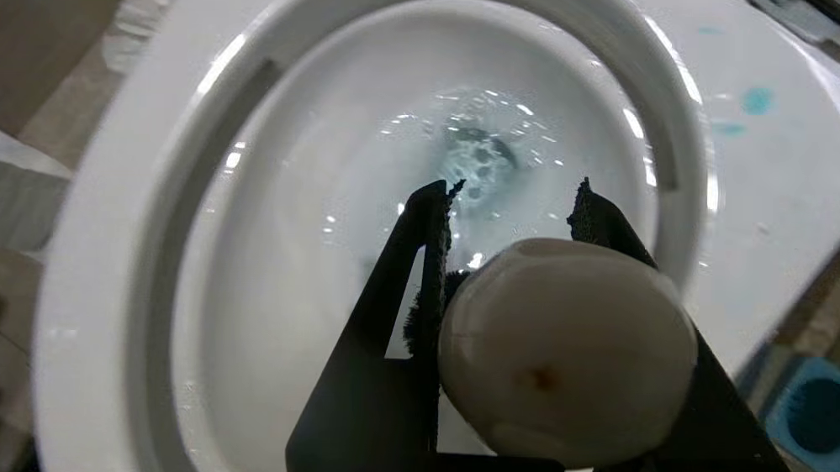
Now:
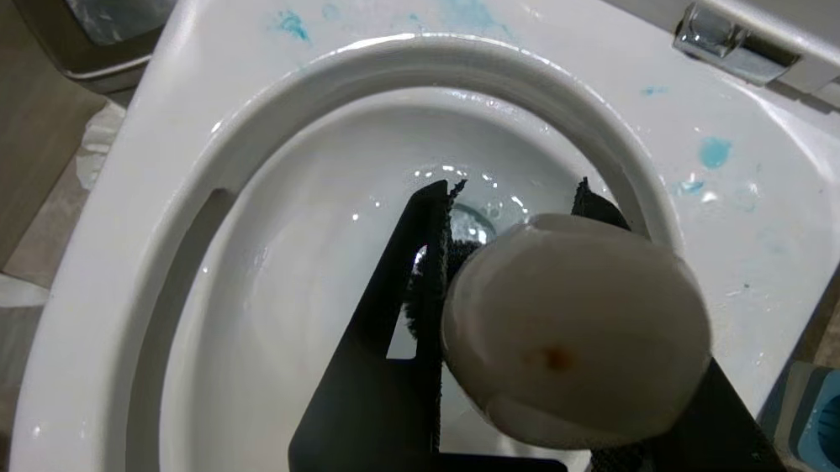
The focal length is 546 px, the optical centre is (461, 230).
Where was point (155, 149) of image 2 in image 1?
[218, 3]
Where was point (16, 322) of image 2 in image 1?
[28, 185]
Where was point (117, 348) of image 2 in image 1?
[154, 192]
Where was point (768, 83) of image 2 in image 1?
[818, 42]
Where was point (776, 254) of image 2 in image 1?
[796, 208]
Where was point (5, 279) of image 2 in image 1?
[19, 145]
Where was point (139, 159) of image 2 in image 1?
[200, 11]
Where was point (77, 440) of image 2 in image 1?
[106, 271]
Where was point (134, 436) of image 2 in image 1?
[156, 283]
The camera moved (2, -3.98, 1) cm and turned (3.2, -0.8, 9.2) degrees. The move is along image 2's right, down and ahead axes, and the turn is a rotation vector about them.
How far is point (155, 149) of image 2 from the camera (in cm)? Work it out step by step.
Match in image 1: (218, 3)
Lens distortion: small
Without the rotation = (218, 3) rotated by (-3.2, 0.8, -9.2) degrees = (202, 79)
Parallax in y = 79 - 149 = -70 px
Pixels from centre = 79 - 230 = -151 px
Depth = (focal length · move down - pixels from centre · move ahead) / parallax = (546 · (-3.98) - (-151) · 1) / (-70) = (-2173.08 - (-151)) / (-70) = -2022.08 / (-70) = 28.9 cm
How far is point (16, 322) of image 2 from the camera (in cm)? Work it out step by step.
Match in image 1: (28, 185)
Lens distortion: small
Without the rotation = (28, 185) rotated by (-3.2, 0.8, -9.2) degrees = (41, 284)
Parallax in y = 284 - 322 = -38 px
Pixels from centre = 284 - 230 = 54 px
Depth = (focal length · move down - pixels from centre · move ahead) / parallax = (546 · (-3.98) - 54 · 1) / (-38) = (-2173.08 - 54) / (-38) = -2227.08 / (-38) = 58.6 cm
